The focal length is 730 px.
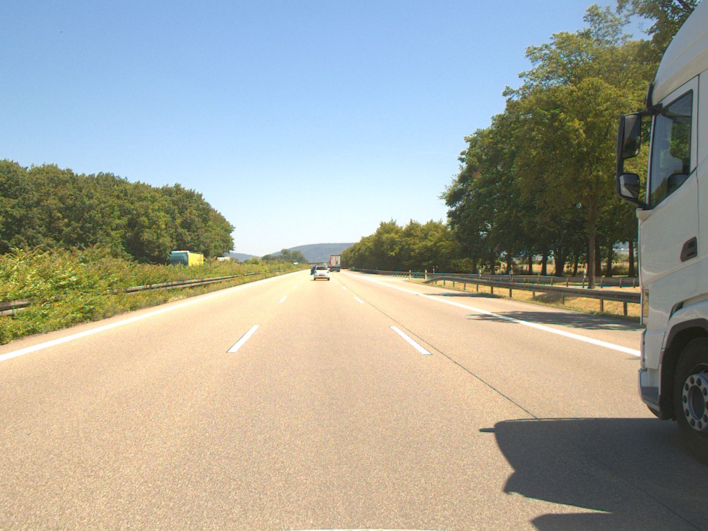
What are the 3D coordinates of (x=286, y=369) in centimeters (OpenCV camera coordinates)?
(-101, 147, 1083)

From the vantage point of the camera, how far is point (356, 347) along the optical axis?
1392cm

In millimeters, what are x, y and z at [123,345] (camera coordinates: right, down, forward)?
(-4432, 1463, 13868)

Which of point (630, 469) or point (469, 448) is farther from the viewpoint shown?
point (469, 448)

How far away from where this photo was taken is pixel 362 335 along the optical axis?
16.2 meters

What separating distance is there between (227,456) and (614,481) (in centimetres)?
292

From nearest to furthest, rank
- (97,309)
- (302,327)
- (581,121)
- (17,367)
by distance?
(17,367) < (302,327) < (97,309) < (581,121)

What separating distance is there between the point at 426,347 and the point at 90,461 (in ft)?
29.8

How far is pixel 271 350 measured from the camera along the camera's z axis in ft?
43.3

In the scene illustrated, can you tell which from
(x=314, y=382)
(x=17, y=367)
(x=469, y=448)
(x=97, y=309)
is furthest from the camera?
(x=97, y=309)

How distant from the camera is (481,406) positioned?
8.17m

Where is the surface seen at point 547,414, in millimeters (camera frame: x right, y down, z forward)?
(2011, 1479, 7645)

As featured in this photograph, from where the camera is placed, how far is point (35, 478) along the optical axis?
5.17m

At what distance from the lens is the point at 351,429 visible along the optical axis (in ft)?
22.5

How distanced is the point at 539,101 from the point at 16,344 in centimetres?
3146

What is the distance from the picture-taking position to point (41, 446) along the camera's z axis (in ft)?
20.2

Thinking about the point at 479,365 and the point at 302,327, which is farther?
the point at 302,327

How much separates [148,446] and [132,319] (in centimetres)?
1511

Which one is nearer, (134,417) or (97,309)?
(134,417)

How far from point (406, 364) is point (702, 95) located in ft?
22.3

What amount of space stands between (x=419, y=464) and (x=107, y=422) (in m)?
3.23

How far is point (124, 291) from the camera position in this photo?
2457 centimetres

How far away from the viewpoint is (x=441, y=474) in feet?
17.8
